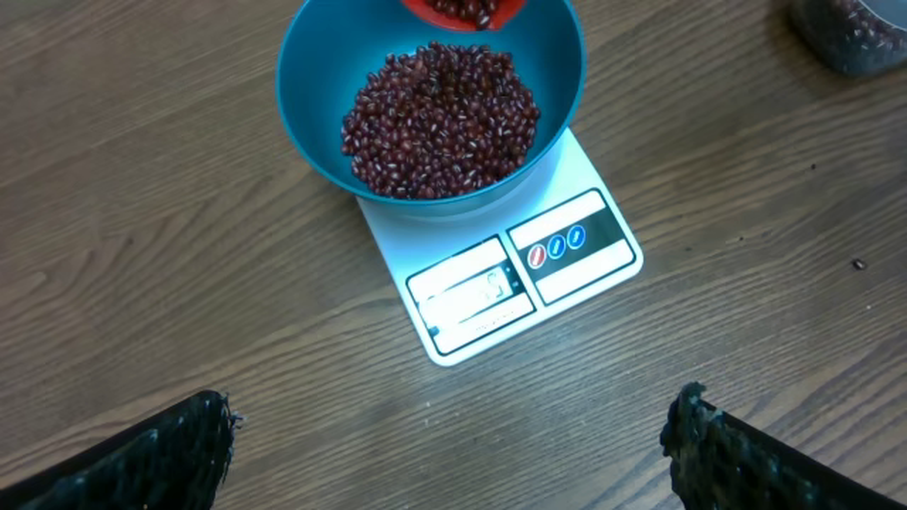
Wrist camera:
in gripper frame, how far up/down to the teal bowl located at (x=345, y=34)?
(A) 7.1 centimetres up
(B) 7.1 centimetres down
A

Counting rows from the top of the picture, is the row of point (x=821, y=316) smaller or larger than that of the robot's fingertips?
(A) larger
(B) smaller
B

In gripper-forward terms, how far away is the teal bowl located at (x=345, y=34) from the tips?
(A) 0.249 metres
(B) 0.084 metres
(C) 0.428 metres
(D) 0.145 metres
A

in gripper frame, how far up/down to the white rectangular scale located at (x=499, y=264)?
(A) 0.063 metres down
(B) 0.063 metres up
A

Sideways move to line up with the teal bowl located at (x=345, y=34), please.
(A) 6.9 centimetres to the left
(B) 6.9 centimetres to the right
A

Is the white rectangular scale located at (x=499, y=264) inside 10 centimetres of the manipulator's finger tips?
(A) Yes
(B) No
B

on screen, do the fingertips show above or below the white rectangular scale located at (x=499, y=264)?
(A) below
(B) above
A

